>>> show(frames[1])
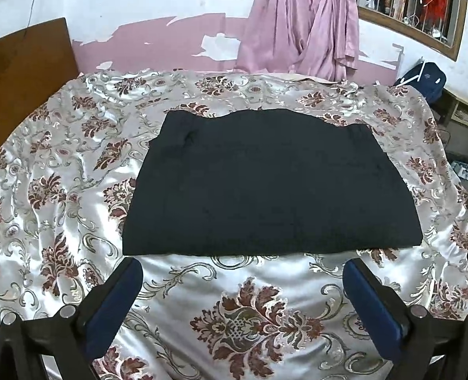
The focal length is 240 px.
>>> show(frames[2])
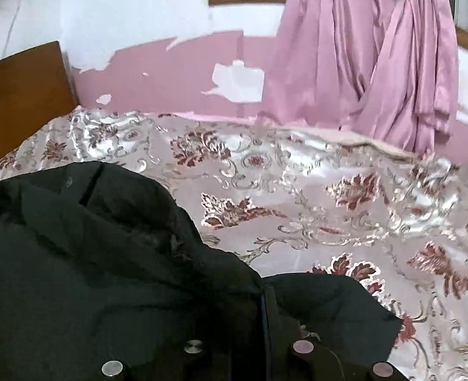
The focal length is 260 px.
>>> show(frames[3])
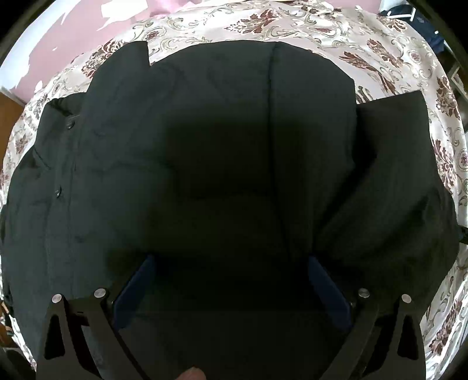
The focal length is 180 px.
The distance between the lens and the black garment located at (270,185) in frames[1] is 37 centimetres.
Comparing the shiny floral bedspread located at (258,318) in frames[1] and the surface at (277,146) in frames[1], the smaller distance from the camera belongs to the shiny floral bedspread located at (258,318) in frames[1].
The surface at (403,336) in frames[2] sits 24 centimetres from the camera.
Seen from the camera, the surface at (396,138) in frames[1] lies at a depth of 89 centimetres.
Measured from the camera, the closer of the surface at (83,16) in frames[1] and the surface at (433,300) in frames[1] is the surface at (433,300) in frames[1].
